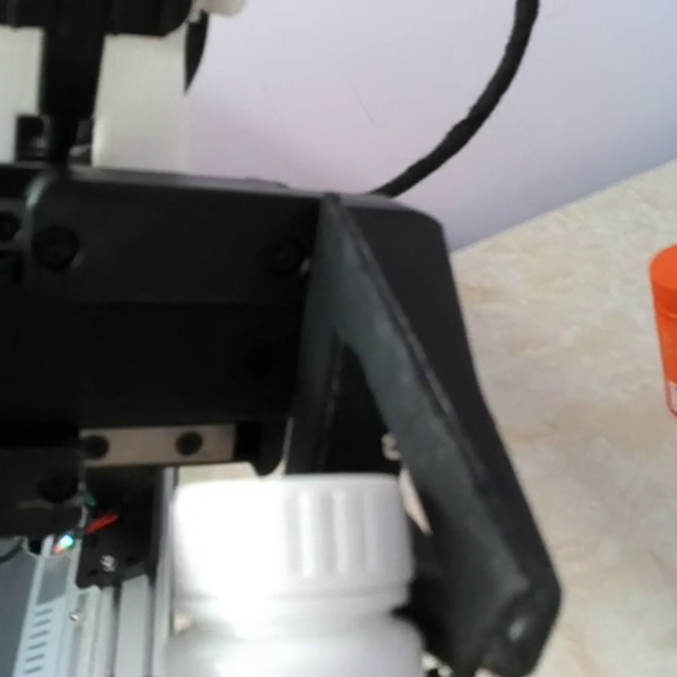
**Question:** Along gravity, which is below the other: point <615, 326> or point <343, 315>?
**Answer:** point <615, 326>

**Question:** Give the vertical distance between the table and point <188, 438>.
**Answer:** approx. 11 in

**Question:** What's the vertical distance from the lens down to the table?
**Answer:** approx. 14 in

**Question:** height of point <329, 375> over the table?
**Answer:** approx. 11 in

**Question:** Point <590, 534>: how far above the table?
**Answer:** approx. 0 in

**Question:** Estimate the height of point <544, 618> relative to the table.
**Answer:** approx. 11 in

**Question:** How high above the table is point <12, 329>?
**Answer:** approx. 12 in

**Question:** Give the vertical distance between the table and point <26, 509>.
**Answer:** approx. 11 in

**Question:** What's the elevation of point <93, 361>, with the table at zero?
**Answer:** approx. 12 in

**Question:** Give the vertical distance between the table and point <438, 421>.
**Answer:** approx. 11 in

